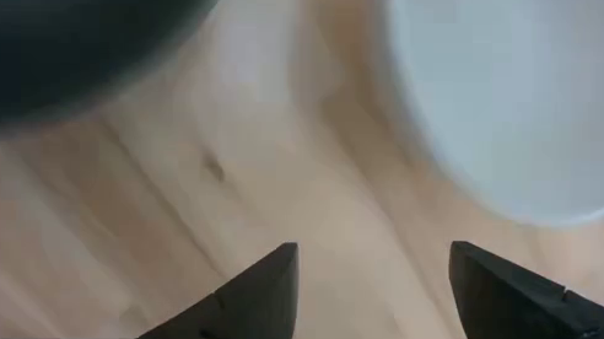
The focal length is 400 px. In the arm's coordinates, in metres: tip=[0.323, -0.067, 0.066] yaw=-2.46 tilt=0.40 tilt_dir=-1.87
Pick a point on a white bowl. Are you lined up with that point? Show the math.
White bowl: at (516, 21)
Spot straight below the gripper: (302, 203)
Error right in the image ≈ 0.111 m
Error up in the image ≈ 0.089 m
Image right, in the arm's axes = (cos(yaw), sin(yaw)) = (cos(-2.46), sin(-2.46)) = (-0.777, -0.630)
Image up, in the arm's axes = (-sin(yaw), cos(yaw)) = (0.630, -0.777)
Move = error right · image right + error up · image up = 0.111 · (-0.777, -0.630) + 0.089 · (0.630, -0.777) = (-0.030, -0.139) m
Goal = tip + move = (0.323, -0.067) + (-0.030, -0.139) = (0.293, -0.206) m
Length of the move = √((-0.030)² + (-0.139)²) = 0.142 m
Lined up (within 0.02 m)? 0.142 ≥ 0.02, so no
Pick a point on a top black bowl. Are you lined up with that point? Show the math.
Top black bowl: at (53, 25)
Spot straight below the gripper: (302, 203)
Error right in the image ≈ -0.092 m
Error up in the image ≈ 0.071 m
Image right, in the arm's axes = (cos(yaw), sin(yaw)) = (cos(-2.46), sin(-2.46)) = (-0.777, -0.630)
Image up, in the arm's axes = (-sin(yaw), cos(yaw)) = (0.630, -0.777)
Move = error right · image right + error up · image up = -0.092 · (-0.777, -0.630) + 0.071 · (0.630, -0.777) = (0.116, 0.003) m
Goal = tip + move = (0.323, -0.067) + (0.116, 0.003) = (0.439, -0.064) m
Length of the move = √(0.116² + 0.003²) = 0.116 m
Lined up (within 0.02 m)? 0.116 ≥ 0.02, so no
